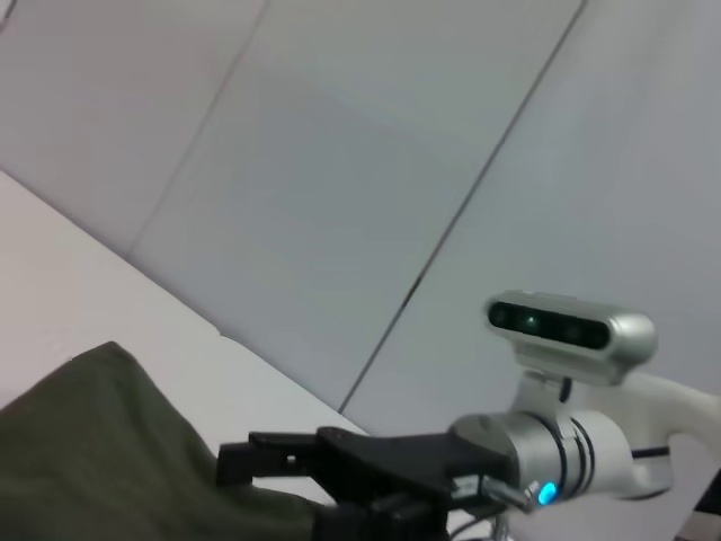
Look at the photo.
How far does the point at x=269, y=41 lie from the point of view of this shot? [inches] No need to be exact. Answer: 36 in
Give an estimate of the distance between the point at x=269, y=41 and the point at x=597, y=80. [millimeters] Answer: 419 mm
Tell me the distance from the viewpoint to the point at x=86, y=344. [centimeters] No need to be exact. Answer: 62 cm
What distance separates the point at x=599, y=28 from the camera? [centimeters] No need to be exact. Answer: 80 cm
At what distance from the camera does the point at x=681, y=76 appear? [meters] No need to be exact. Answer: 0.77 m
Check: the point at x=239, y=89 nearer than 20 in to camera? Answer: no
